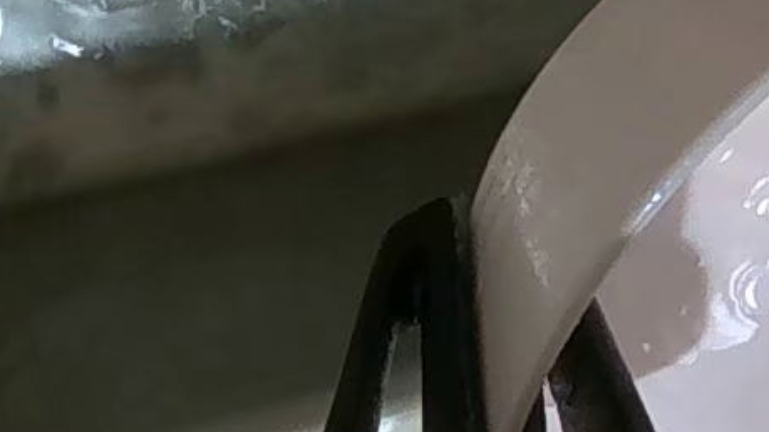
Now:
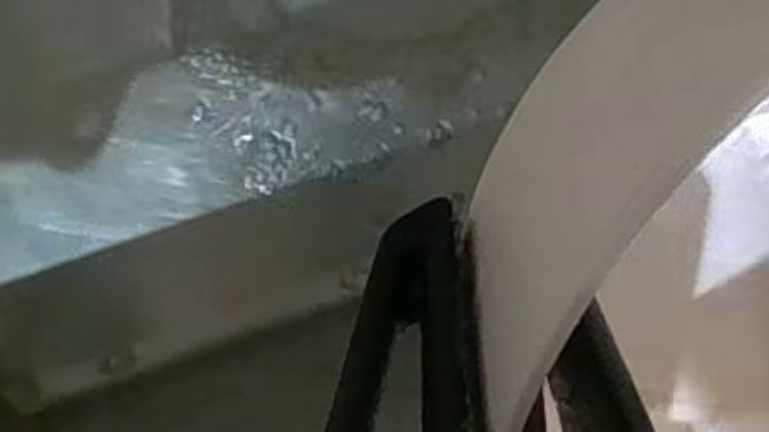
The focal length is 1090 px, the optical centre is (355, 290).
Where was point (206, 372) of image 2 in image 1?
[99, 201]
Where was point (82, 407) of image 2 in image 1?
out of view
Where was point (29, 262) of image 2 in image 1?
out of view
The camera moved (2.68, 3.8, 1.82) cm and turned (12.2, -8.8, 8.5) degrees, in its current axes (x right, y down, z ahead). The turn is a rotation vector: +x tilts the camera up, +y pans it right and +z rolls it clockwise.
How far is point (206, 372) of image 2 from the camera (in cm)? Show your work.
In image 1: (99, 201)
Lens distortion: small
Corrected for the turn = (99, 201) rotated by (-12.2, 8.8, -8.5) degrees = (276, 459)
Shift in y = 459 - 372 = 87 px
Pixels from centre = 459 - 290 = 169 px
Depth = (focal length × move down - pixels from centre × move ahead) / shift = (1090 × 3.8 - 169 × 1.82) / 87 = (4142 - 307.58) / 87 = 3834.42 / 87 = 44.1 cm
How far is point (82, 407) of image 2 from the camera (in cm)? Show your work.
In image 1: out of view, so can't triangulate
Depth by eye ≈ 43.4 cm
